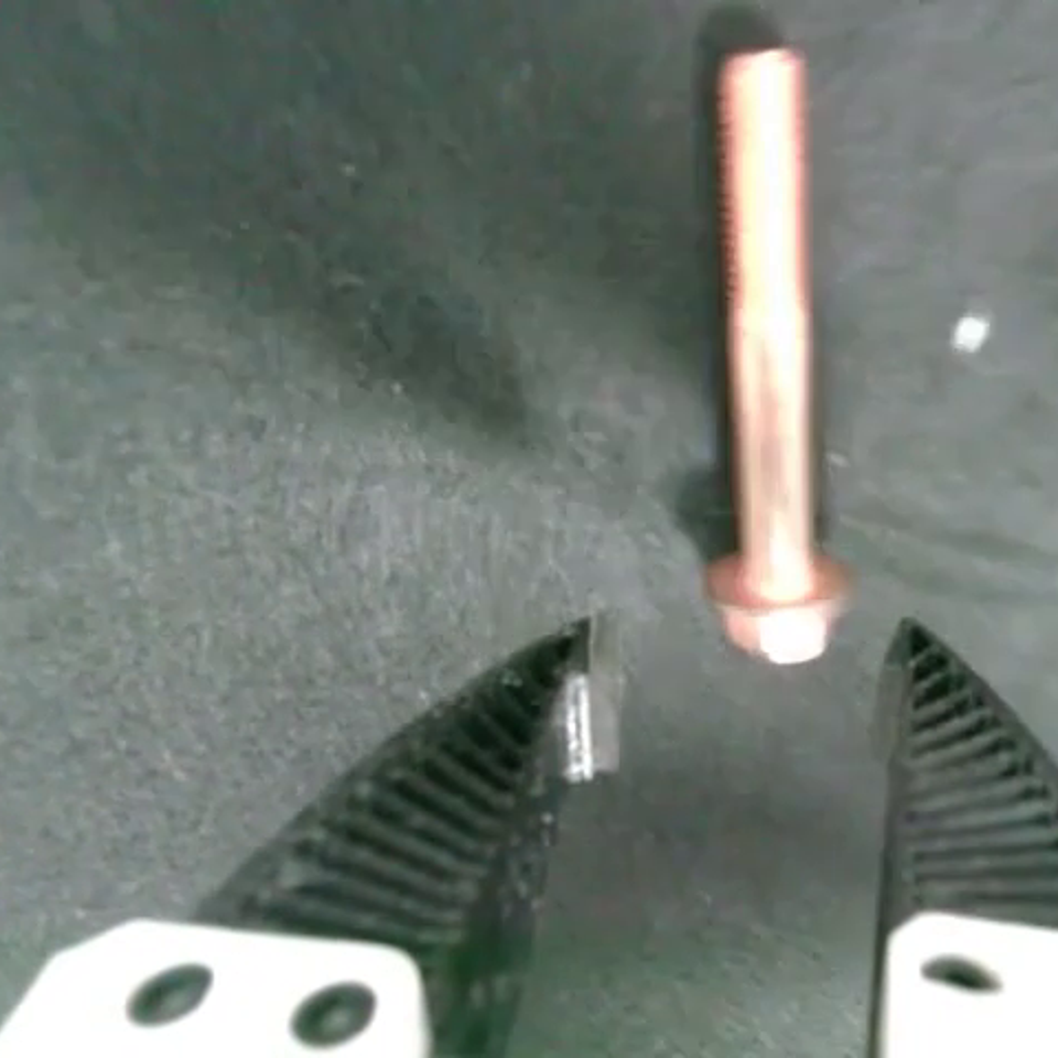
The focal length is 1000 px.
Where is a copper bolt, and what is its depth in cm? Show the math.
Location: (761, 375)
Edges: (737, 54), (781, 661)
Size in the image = √((781 - 737)² + (661 - 54)²) = 609 px
Actual size ≈ 7.5 cm
Distance = focal length · actual size / size in the image = 1000 · 7.5 / 609 = 12.3 cm
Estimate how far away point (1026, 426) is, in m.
0.122
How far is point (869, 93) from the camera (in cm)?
10.9
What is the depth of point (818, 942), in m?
0.168
